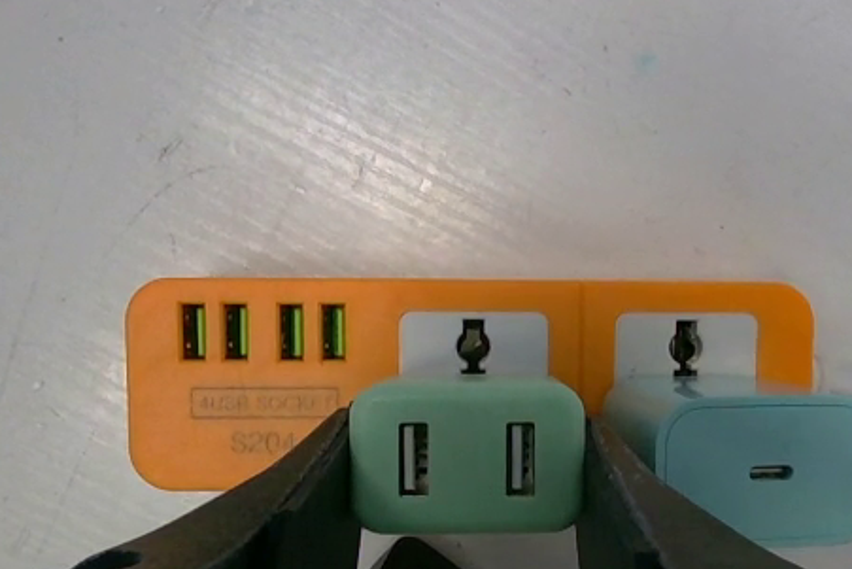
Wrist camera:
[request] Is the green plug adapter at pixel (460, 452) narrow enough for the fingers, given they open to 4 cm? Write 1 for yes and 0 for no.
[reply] 1
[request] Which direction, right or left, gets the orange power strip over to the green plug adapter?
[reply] right
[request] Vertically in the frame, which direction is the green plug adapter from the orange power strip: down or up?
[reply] down
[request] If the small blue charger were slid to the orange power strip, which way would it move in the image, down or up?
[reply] up
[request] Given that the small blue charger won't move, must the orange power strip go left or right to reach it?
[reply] right
